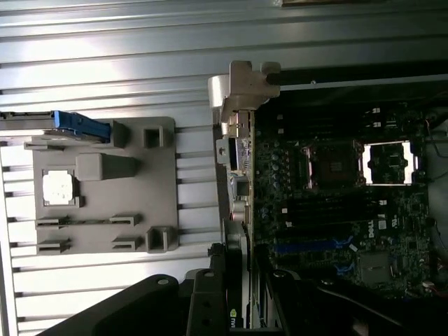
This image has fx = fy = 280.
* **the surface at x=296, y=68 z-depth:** 43 cm.
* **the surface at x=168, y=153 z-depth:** 43 cm.
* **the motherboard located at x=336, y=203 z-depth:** 41 cm.
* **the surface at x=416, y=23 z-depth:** 43 cm.
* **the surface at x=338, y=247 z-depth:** 41 cm.
